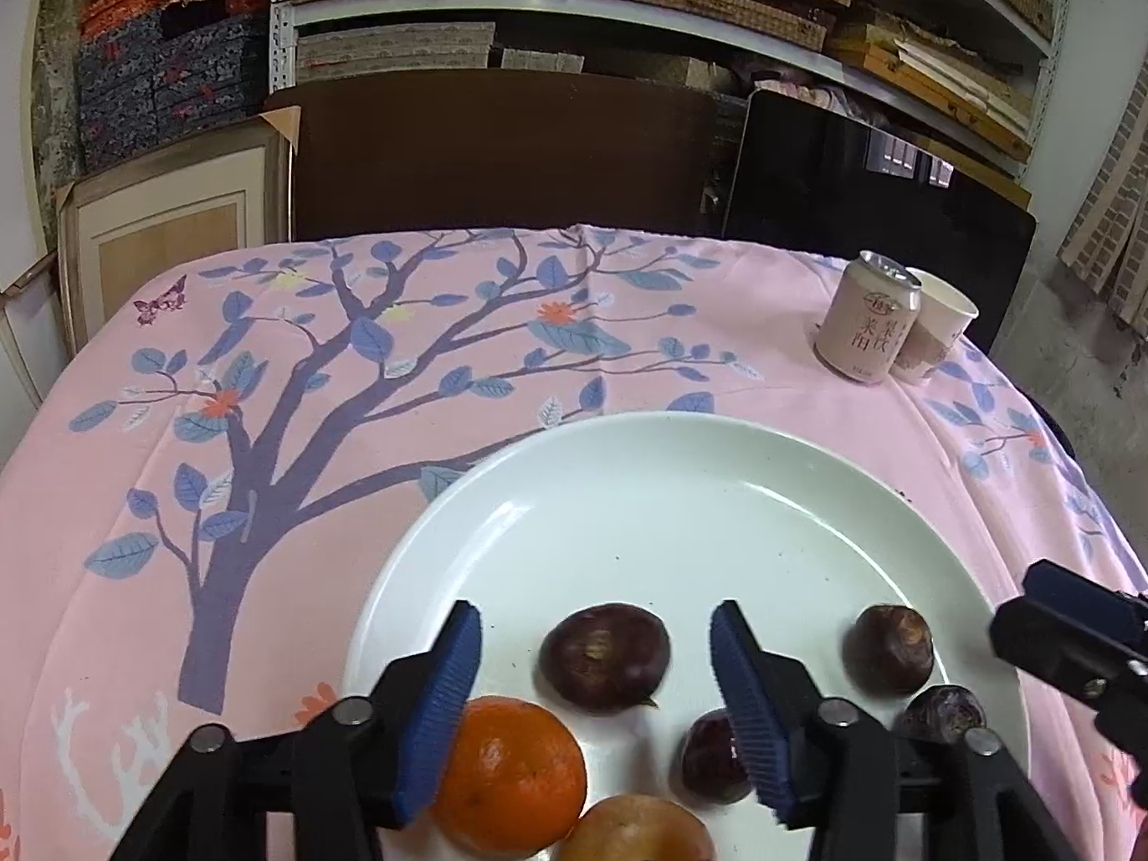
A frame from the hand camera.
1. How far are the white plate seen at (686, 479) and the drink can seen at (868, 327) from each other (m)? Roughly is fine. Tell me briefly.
They're about 0.22 m apart.
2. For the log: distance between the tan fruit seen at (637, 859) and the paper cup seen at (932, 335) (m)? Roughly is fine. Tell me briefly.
About 0.41 m apart.
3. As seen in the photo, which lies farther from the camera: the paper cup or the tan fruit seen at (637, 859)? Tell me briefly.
That would be the paper cup.
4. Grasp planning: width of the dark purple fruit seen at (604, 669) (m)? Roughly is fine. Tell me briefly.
0.04 m wide.
